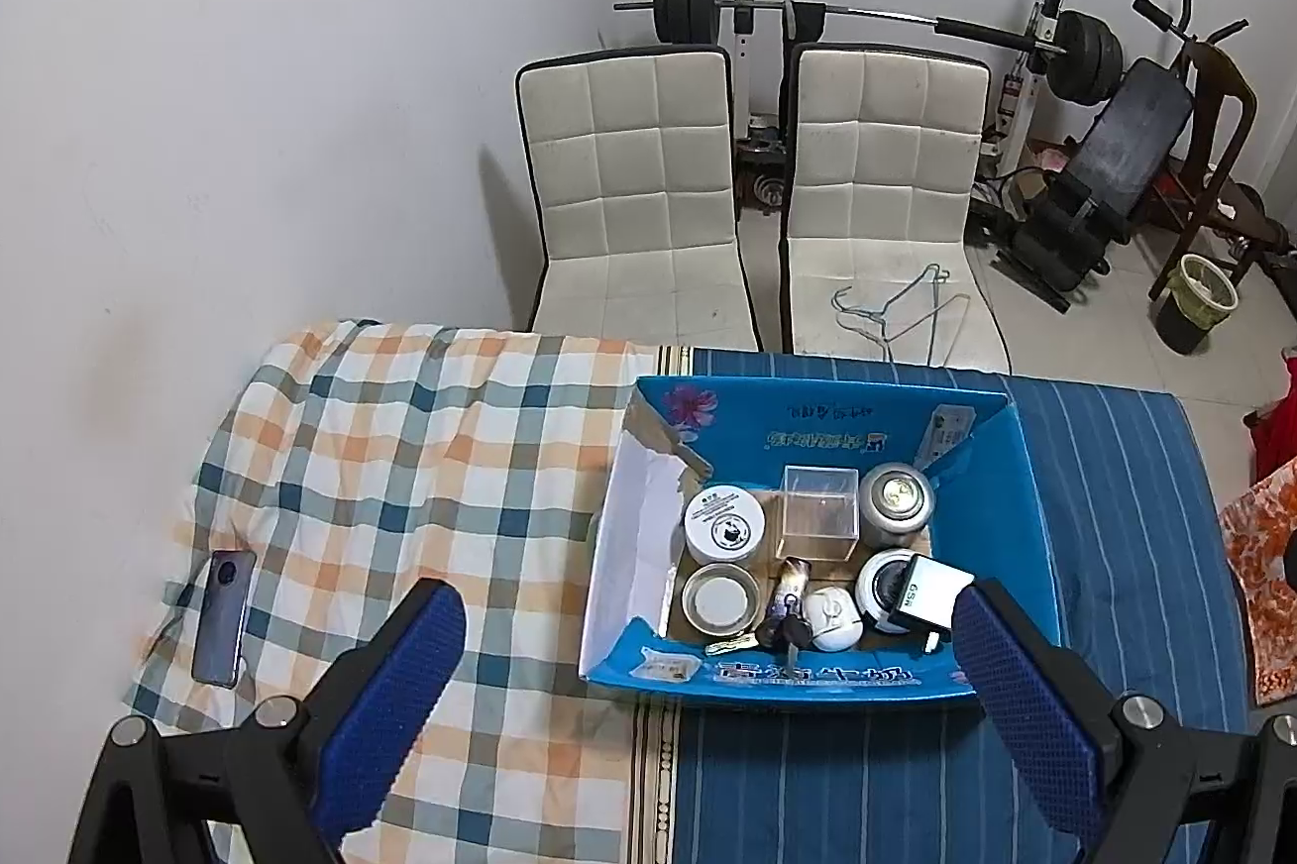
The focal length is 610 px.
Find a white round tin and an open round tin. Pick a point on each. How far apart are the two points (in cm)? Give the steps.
White round tin: pixel (724, 522), depth ≈ 50.5 cm
Open round tin: pixel (720, 596), depth ≈ 48.2 cm
Difference across the image ≈ 5.9 cm
Depth difference = 50.5 − 48.2 = 2.3 cm
Straight-line distance = √(difference across the image² + depth difference²) = √(5.9² + 2.3²) = 6.3 cm
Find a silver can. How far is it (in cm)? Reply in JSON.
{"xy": [896, 500], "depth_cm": 49.2}
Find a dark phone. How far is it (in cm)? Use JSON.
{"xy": [225, 616], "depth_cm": 46.7}
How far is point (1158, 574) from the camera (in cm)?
49.0
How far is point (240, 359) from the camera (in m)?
0.57
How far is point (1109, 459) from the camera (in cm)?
57.1
